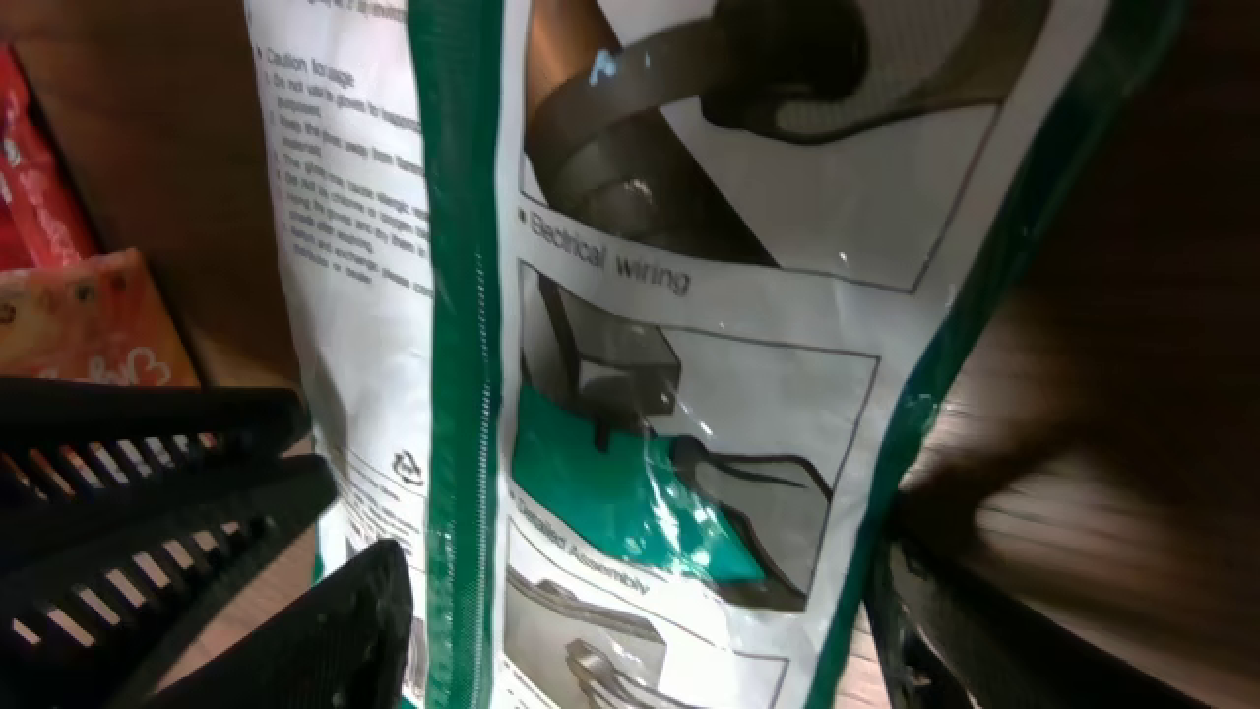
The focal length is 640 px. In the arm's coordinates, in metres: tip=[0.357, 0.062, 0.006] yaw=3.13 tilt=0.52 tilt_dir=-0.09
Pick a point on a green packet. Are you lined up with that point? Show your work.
Green packet: pixel (751, 180)
Where the gripper would land: (637, 567)
Gap right in the image: about 0.012 m
Gap up in the image: about 0.059 m
Image right, in the arm's axes = (cos(yaw), sin(yaw)) = (cos(3.13), sin(3.13)) = (-1.000, 0.012)
Image up, in the arm's axes = (-sin(yaw), cos(yaw)) = (-0.012, -1.000)
Move = gap right * image right + gap up * image up = 0.012 * (-1.000, 0.012) + 0.059 * (-0.012, -1.000) = (-0.013, -0.059) m
New position = tip + move = (0.357, 0.062) + (-0.013, -0.059) = (0.344, 0.003) m
Length of the move = sqrt((-0.013)^2 + (-0.059)^2) = 0.060 m
Lined up (within 0.02 m)? 0.060 >= 0.02, so no
